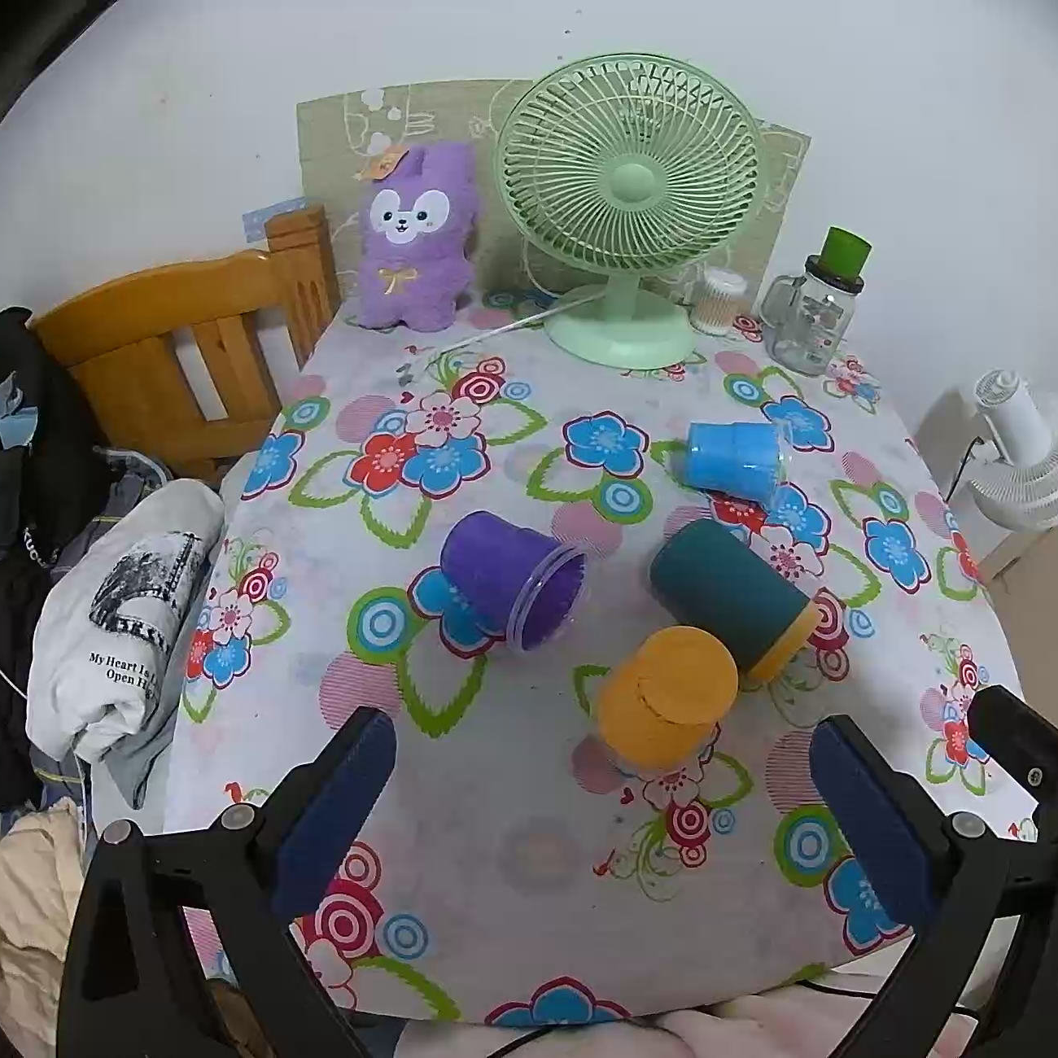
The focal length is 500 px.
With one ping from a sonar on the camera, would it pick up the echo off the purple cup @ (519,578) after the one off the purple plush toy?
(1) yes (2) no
2
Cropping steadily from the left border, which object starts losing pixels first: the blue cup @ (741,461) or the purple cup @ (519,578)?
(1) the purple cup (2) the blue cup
1
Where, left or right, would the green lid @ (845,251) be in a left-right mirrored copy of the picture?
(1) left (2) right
1
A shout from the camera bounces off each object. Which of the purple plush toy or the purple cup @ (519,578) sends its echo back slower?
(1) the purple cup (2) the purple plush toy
2
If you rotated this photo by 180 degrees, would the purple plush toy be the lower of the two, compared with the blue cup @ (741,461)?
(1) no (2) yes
2
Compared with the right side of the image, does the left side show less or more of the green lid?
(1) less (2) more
1
